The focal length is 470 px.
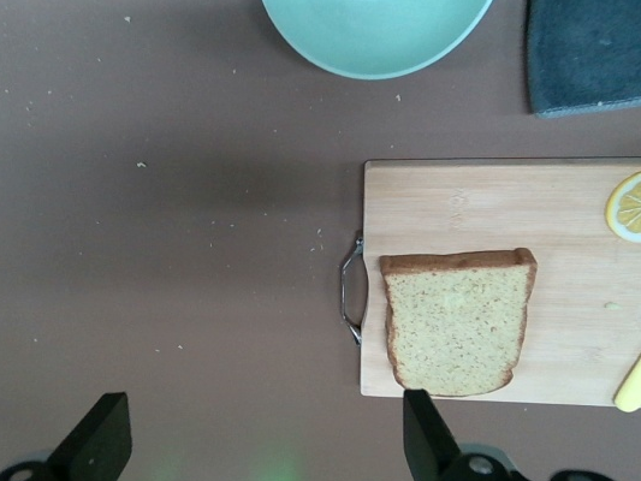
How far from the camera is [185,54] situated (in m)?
0.320

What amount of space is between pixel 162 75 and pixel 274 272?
7.21 inches

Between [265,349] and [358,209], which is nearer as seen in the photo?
[358,209]

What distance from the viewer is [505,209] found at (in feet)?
1.154

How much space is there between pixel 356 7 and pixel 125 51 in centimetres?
16.5

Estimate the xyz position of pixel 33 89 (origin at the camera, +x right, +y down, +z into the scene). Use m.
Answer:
(-0.219, -0.115, 0.339)

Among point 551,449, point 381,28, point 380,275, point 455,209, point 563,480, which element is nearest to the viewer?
point 563,480

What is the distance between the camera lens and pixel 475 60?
31.0 centimetres

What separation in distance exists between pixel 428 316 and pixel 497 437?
197 mm

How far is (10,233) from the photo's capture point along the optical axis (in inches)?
16.05

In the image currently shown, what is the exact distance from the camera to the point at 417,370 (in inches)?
16.35

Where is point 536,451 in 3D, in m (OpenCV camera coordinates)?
(0.223, 0.218, 0.493)

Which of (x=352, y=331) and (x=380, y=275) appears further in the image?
(x=352, y=331)

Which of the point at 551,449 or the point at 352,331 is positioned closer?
the point at 352,331

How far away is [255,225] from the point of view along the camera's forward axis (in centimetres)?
38.5

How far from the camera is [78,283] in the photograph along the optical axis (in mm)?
430

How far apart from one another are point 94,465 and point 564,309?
378mm

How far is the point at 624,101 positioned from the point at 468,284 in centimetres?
16.2

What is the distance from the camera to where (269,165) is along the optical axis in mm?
358

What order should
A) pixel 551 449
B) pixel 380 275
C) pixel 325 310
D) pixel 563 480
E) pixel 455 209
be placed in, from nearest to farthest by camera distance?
pixel 563 480 < pixel 455 209 < pixel 380 275 < pixel 325 310 < pixel 551 449

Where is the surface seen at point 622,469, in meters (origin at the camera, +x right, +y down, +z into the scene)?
(0.309, 0.235, 0.495)

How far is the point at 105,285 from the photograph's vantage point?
1.407 ft

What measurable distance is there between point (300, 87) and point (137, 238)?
19.5cm
